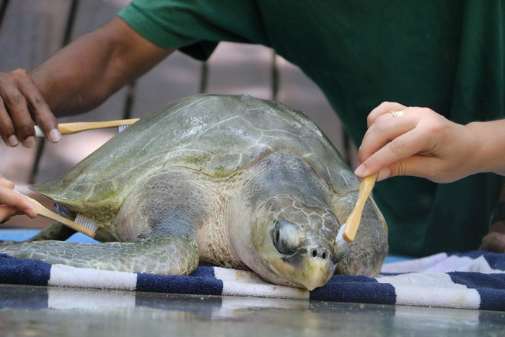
Prompt: what is distance of the wooden toothbrush located at [87, 126] to the camera
(in centimeters)
Response: 117.2

Prompt: what is distance of the point at [174, 138] to the camera
(in centimeters)
Response: 98.0

Prompt: what is distance of the point at [250, 196] to the camera
(in centimeters)
Response: 91.4

Prompt: what is distance of the point at [438, 47] to the camera
(in centimeters)
Response: 133.8

Prompt: what is distance of the point at [365, 250] to the camera
(in centimeters)
Response: 91.8

Prompt: How far from the point at [250, 196] is the wooden toothbrush located at [87, 126] (centimeters)?
Response: 35.8

Prompt: Not the pixel distance, the real one: how far is the point at [438, 47] from the point at [365, 250] (centimeters)?
Response: 53.6

